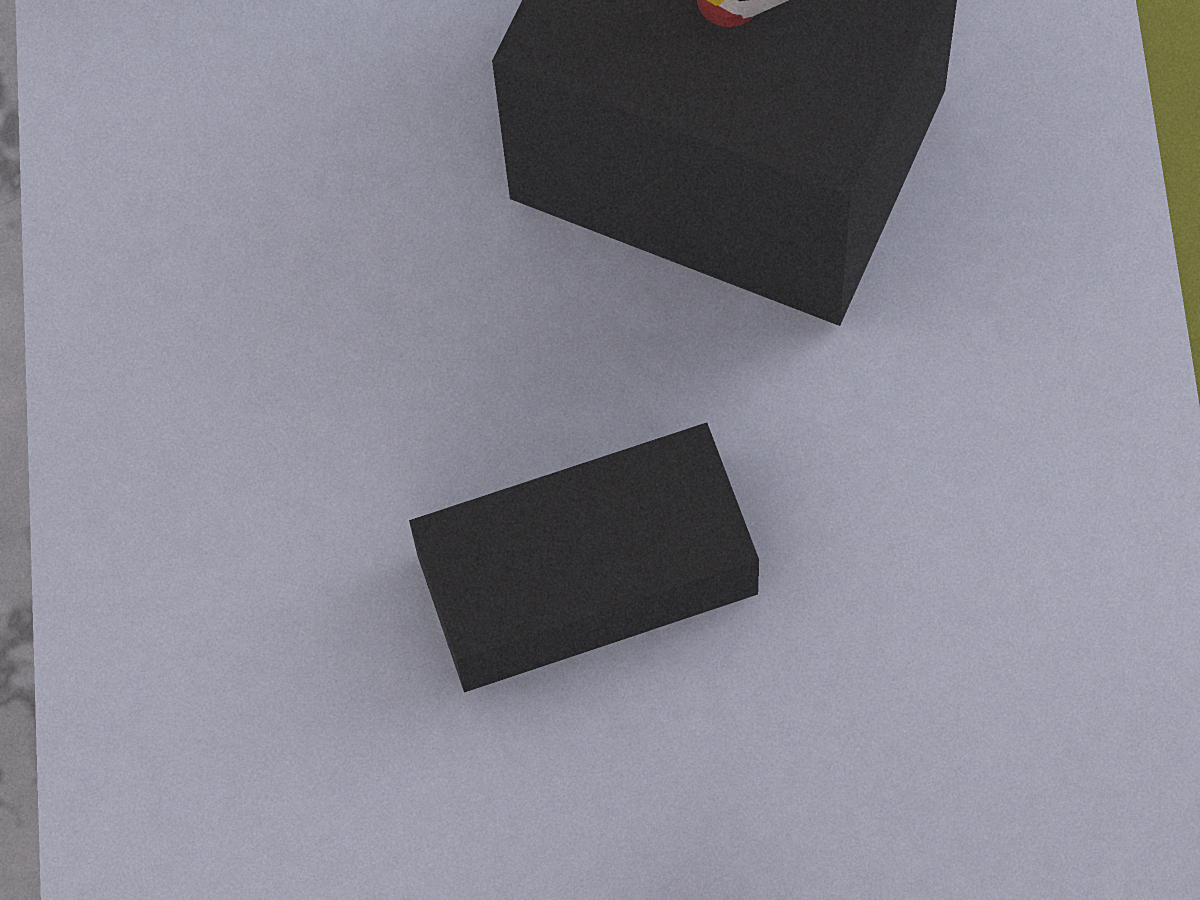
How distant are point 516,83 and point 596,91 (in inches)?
0.90

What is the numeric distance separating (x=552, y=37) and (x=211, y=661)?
178mm

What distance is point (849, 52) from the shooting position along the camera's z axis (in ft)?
2.79

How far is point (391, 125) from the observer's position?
0.94 meters

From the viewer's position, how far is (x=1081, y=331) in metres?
0.91

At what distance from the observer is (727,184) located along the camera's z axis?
86.3 centimetres

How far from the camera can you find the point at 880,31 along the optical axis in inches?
33.60

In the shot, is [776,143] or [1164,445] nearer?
[776,143]

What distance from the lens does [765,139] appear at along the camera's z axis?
844 mm

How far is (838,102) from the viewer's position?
33.34 inches

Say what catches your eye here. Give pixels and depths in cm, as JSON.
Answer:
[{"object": "block", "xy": [586, 556], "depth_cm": 86.7}]

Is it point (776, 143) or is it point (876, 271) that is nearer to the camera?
point (776, 143)

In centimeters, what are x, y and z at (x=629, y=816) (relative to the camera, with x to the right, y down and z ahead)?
(0.7, 9.0, 87.0)

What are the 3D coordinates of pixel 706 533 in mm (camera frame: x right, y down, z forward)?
(26, 20, 868)

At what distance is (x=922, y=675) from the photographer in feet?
2.89
